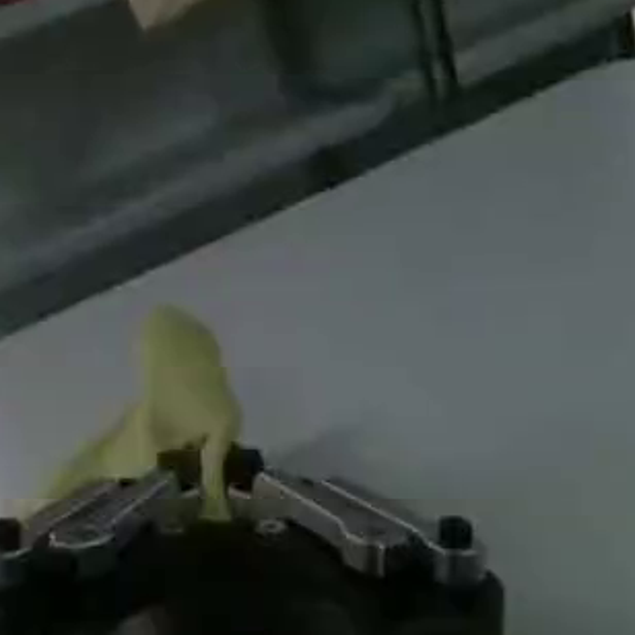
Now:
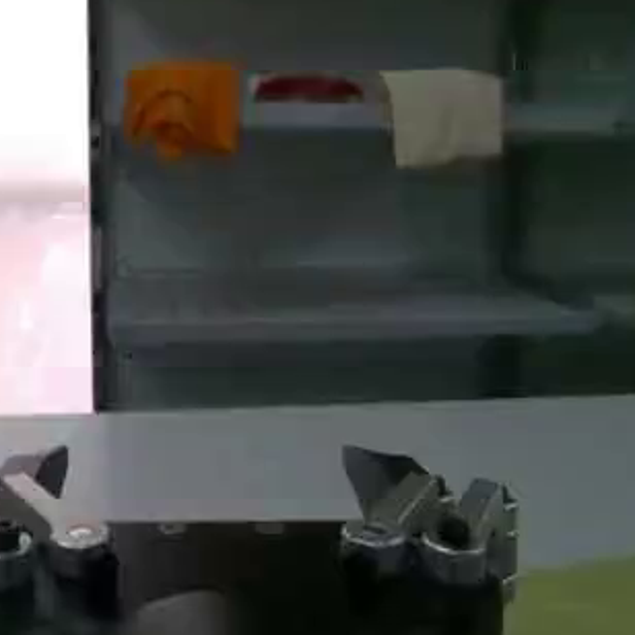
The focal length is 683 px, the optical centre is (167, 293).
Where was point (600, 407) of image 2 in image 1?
[361, 187]
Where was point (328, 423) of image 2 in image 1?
[96, 314]
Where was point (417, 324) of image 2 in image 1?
[227, 177]
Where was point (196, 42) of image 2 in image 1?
out of view
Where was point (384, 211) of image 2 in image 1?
[170, 79]
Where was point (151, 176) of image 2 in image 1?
out of view
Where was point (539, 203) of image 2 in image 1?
[309, 15]
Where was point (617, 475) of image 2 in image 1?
[366, 248]
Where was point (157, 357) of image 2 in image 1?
[11, 311]
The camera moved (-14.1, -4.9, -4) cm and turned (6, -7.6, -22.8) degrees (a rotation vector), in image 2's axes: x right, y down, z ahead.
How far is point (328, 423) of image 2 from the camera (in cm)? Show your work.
Same point in image 1: (96, 314)
Lens distortion: small
Corrected for the turn = (96, 314) rotated by (-6, 7.6, 22.8) degrees = (168, 372)
Parallax in x = 168 - 328 = -160 px
Pixels from centre = 168 - 167 = 1 px
Depth = (focal length * move right - pixels from centre * move ahead) / parallax = (683 * (-14.1) - 1 * (-4)) / (-160) = (-9630.3 - (-4)) / (-160) = -9626.3 / (-160) = 60.2 cm
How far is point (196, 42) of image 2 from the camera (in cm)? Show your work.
Same point in image 1: out of view, so can't triangulate
Depth ≈ 146.8 cm
